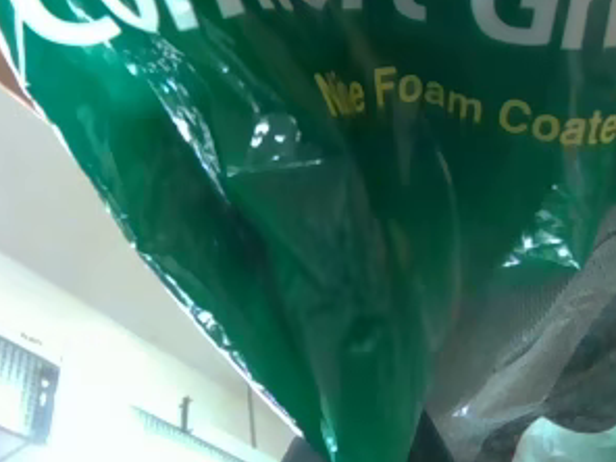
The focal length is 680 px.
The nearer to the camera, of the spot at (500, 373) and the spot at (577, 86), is the spot at (577, 86).
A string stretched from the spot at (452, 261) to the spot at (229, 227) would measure 25 mm.
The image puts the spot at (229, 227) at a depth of 73 mm.
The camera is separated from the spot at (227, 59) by 66 mm.
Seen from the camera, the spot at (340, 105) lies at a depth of 69 mm.
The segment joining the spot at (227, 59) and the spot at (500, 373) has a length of 59 mm.
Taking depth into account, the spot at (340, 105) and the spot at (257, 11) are 12 mm apart.
